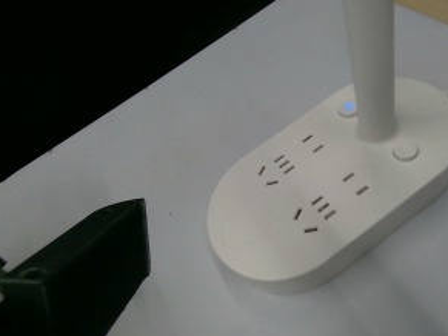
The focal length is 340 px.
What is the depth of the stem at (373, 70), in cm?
17.9
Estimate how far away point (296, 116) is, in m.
0.291
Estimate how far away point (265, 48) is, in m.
0.359
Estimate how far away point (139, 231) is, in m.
0.087
